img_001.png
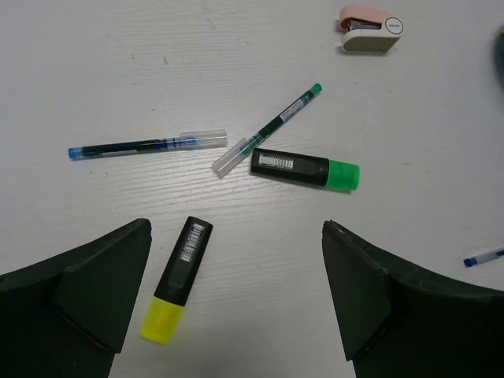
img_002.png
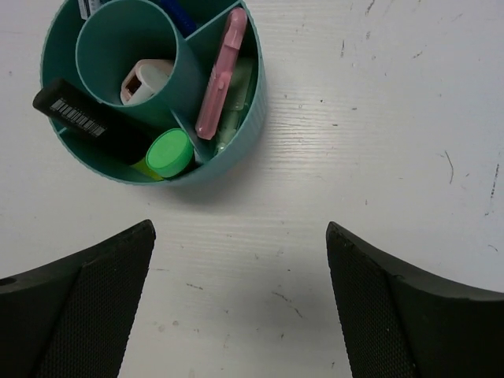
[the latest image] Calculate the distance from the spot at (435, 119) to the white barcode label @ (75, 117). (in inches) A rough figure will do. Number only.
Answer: 11
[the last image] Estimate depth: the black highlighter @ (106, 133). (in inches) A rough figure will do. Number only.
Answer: 8
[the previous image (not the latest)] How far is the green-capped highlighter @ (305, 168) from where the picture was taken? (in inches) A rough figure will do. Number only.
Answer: 11
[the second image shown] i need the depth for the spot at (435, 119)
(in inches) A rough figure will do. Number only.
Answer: 10
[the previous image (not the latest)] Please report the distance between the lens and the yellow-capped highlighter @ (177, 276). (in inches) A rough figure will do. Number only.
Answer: 10
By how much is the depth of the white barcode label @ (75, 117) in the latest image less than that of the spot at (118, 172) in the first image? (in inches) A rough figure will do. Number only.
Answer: 4
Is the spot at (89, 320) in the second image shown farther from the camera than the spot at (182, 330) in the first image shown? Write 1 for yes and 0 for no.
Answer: 0
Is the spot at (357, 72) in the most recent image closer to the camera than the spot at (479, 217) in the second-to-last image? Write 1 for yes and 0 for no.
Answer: 1
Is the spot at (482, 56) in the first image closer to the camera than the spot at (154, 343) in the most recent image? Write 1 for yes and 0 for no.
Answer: 0
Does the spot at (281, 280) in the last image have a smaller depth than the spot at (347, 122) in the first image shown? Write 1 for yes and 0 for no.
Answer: 1
